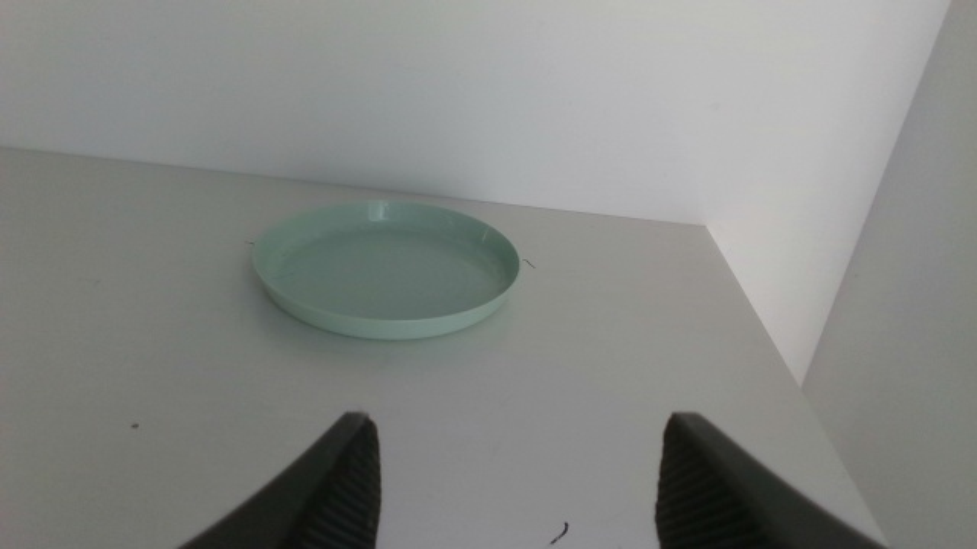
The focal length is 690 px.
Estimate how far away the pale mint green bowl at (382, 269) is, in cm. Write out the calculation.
Actual size ~ 17.8 cm
Edge pixels: (257, 270), (518, 270)
Apparent size = 518 - 257 = 261 px
Distance = focal length * actual size / apparent size = 690 * 17.8 / 261 = 47.1 cm
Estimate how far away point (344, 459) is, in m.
0.094
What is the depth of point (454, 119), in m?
0.613
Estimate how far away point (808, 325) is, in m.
0.700
